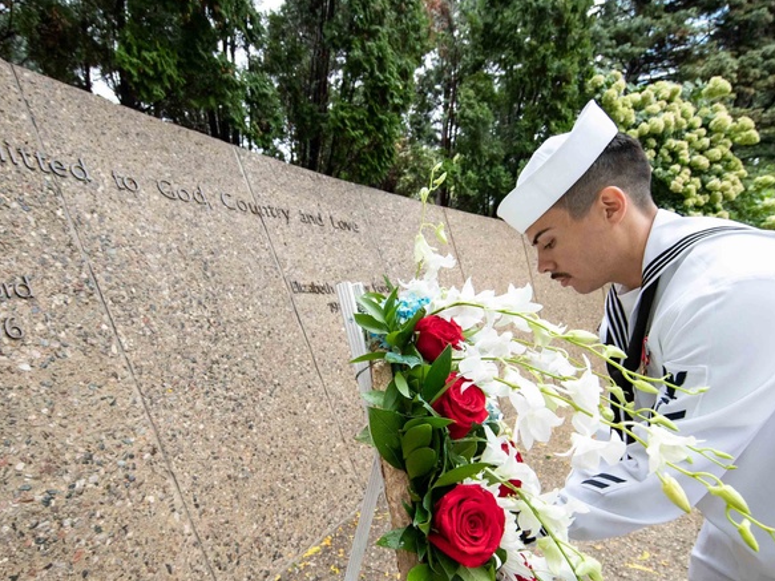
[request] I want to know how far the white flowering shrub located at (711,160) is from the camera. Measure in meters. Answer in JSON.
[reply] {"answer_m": 3.626}
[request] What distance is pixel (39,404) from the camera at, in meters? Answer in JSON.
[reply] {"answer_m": 1.237}
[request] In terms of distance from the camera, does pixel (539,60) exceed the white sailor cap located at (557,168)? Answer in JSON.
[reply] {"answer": true}
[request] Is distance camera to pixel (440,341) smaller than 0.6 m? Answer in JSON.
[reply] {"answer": false}
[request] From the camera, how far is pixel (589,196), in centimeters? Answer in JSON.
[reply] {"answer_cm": 102.9}
